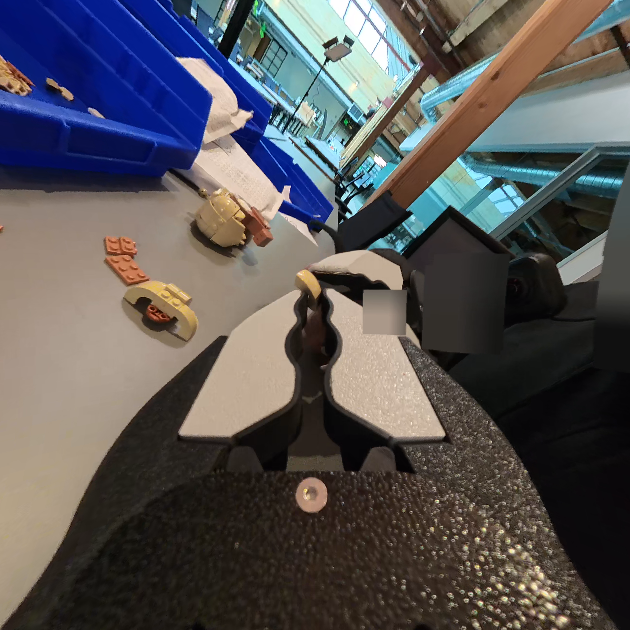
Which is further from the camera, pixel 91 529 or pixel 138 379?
pixel 138 379

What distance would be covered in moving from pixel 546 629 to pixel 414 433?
0.105ft

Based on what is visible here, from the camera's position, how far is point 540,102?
3234 millimetres

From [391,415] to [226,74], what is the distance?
0.770 m

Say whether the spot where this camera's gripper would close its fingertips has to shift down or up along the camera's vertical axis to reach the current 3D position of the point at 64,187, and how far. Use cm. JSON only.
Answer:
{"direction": "up", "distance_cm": 8.5}

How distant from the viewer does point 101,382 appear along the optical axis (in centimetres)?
13.4

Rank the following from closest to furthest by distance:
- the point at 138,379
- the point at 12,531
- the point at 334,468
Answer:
the point at 12,531
the point at 138,379
the point at 334,468

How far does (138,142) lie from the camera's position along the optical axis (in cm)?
22.2

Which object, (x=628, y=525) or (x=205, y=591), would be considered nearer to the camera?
(x=205, y=591)

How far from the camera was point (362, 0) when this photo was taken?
452.3 centimetres

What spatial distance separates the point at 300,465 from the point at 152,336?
12.9 cm

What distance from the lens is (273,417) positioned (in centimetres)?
6.7

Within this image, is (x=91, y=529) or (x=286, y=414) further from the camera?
(x=286, y=414)

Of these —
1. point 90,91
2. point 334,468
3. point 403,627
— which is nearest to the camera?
point 403,627

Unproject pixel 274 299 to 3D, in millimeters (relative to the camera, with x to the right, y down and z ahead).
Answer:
(-46, -18, 295)

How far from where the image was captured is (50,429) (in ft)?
0.364

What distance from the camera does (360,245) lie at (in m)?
0.864

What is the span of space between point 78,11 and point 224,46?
1121 mm

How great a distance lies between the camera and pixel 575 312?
26.1 centimetres

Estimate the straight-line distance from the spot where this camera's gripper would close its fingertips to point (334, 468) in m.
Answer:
0.138

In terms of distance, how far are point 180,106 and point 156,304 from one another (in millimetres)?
238

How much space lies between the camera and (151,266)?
0.206m

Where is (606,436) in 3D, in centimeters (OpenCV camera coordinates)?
(20.4, 8.5, 18.5)

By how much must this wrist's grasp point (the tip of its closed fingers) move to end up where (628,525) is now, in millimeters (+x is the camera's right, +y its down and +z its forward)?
(181, 132, 9)

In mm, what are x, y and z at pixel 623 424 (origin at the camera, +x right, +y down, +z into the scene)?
(214, 76, 183)

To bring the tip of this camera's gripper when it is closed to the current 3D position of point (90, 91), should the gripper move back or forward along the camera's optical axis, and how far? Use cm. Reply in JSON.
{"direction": "forward", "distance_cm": 14.0}

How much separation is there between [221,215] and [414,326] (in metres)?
0.209
